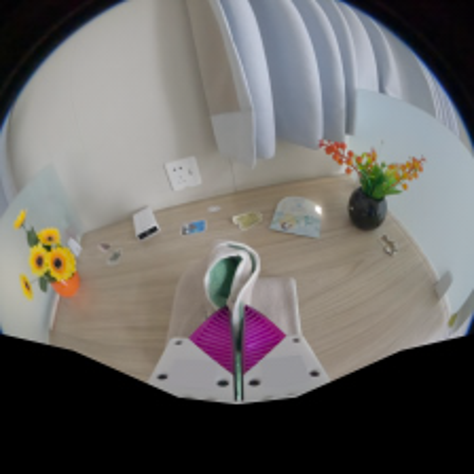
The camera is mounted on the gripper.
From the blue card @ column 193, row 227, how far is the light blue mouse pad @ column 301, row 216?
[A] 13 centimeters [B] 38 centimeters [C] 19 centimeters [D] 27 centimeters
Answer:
D
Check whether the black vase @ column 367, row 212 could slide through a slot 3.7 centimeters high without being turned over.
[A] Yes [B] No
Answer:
B
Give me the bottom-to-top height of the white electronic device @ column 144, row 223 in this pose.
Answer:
3 centimeters
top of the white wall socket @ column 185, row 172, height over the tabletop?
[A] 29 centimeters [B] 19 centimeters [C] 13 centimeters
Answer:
C
